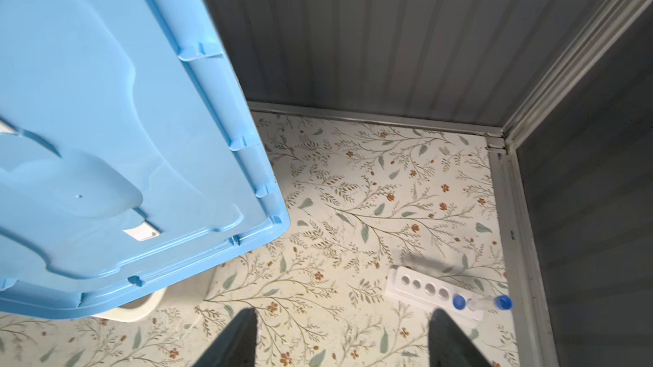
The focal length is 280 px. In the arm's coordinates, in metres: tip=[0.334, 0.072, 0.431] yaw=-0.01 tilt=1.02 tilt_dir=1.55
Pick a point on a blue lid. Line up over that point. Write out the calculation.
Blue lid: at (117, 183)
Where the gripper would land: (338, 343)
Gap right in the picture ≈ -0.147 m
Gap up in the picture ≈ 0.083 m
Picture right, in the arm's axes = (cos(yaw), sin(yaw)) = (cos(-0.01), sin(-0.01)) = (1.000, -0.010)
Picture up, in the arm's axes = (-sin(yaw), cos(yaw)) = (0.010, 1.000)
Move = gap right * picture right + gap up * picture up = -0.147 * (1.000, -0.010) + 0.083 * (0.010, 1.000) = (-0.146, 0.084) m
New position = tip + move = (0.334, 0.072) + (-0.146, 0.084) = (0.188, 0.156) m
Length of the move = sqrt((-0.146)^2 + 0.084^2) = 0.168 m
Lined up already (within 0.02 m)? 0.168 >= 0.02, so no
